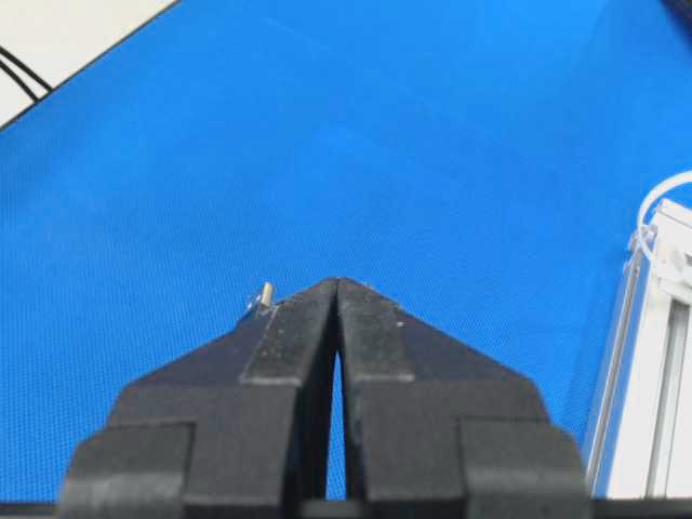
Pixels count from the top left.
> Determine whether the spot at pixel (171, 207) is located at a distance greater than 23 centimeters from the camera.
yep
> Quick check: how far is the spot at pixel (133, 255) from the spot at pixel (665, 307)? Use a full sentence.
The vector from the spot at pixel (133, 255) to the spot at pixel (665, 307) has a length of 24.4 centimeters.
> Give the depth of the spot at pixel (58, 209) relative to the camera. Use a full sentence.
The estimated depth of the spot at pixel (58, 209) from the camera is 32.5 centimeters.
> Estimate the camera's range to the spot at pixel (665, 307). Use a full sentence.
The spot at pixel (665, 307) has a depth from the camera of 32.6 centimeters.
